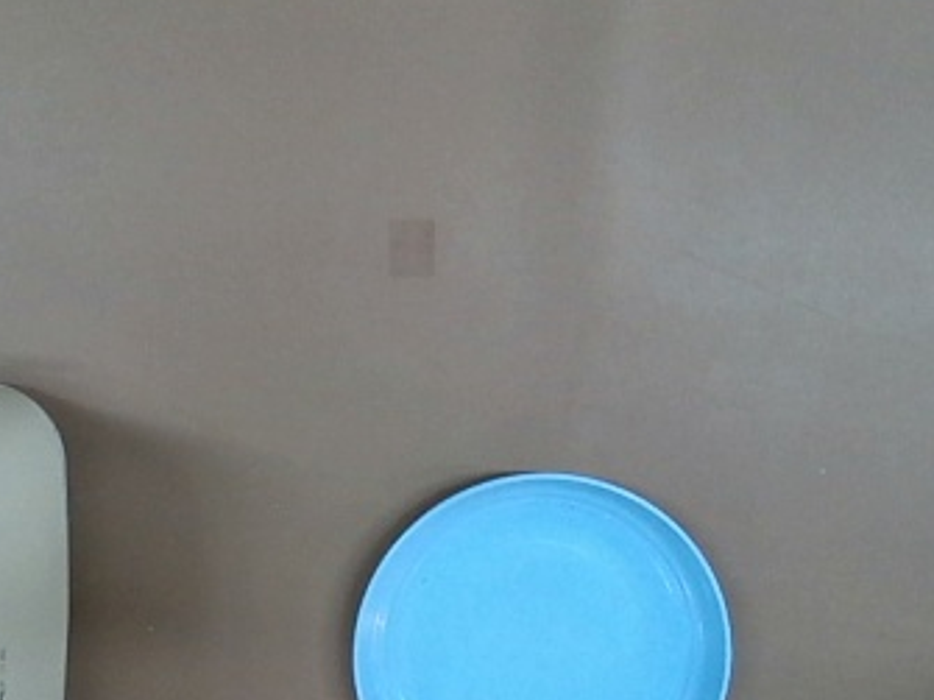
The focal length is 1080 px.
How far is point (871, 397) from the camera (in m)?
0.569
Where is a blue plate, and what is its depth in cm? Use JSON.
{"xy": [545, 642], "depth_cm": 58.8}
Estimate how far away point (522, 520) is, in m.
0.577
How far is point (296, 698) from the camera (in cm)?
60.5
